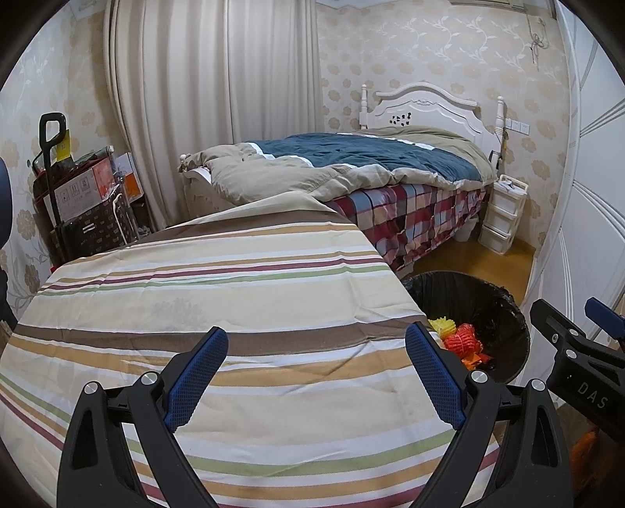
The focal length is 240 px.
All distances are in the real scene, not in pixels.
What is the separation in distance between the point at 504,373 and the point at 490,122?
6.855 ft

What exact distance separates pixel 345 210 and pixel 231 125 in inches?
65.90

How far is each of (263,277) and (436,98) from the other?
231.3cm

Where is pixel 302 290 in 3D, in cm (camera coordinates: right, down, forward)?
(-1.4, 3.5, 30.0)

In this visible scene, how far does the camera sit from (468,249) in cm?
153.2

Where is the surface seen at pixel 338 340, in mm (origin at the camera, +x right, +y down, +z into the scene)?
(25, 79, 234)

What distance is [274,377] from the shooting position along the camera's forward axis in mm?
200

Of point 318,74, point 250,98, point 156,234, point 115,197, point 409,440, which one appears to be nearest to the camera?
point 409,440

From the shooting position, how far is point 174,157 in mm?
1561

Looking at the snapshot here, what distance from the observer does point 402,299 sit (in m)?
0.278

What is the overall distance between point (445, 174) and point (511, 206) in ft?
3.010

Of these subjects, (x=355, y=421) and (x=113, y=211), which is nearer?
(x=355, y=421)

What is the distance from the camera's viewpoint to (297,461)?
0.442ft

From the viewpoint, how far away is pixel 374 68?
1.955 metres

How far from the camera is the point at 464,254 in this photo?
1480mm

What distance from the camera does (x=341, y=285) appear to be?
30.5cm

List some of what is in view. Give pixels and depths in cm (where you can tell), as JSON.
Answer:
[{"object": "cart", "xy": [78, 203]}, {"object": "striped table", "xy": [219, 289], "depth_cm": 30.4}]

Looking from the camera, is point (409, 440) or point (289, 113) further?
point (289, 113)
